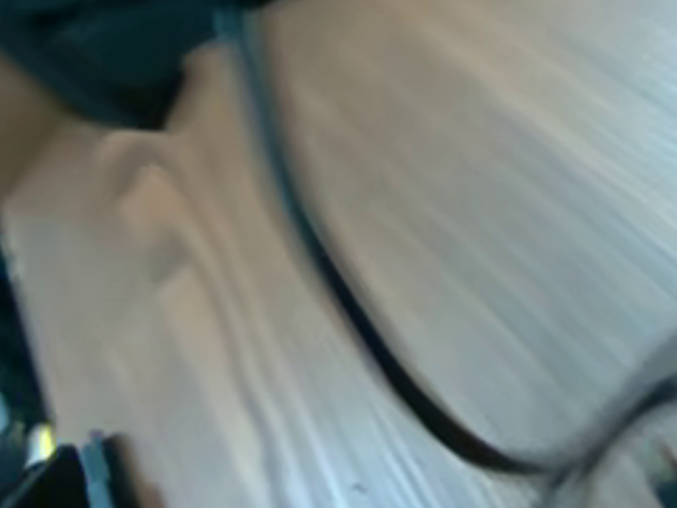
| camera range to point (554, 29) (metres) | 0.498 |
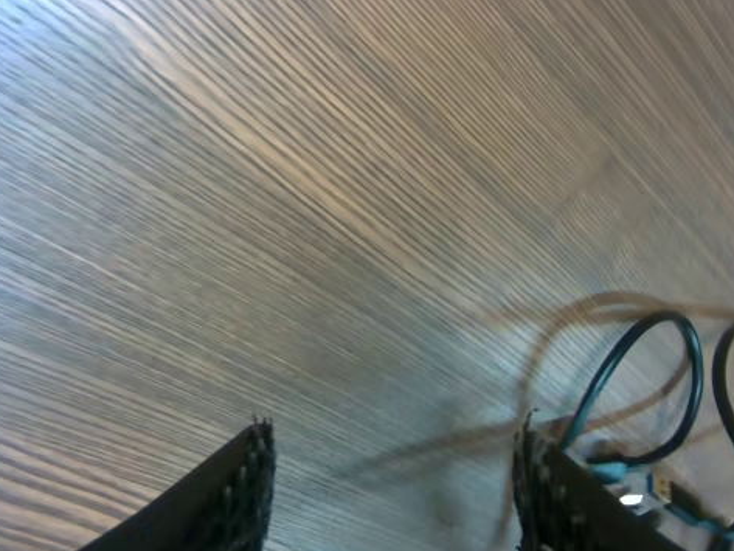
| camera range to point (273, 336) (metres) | 0.191 |
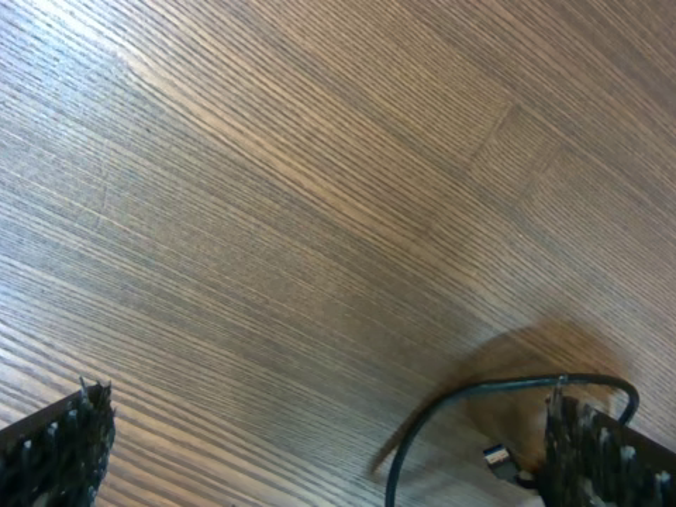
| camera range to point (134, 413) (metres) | 0.227 |
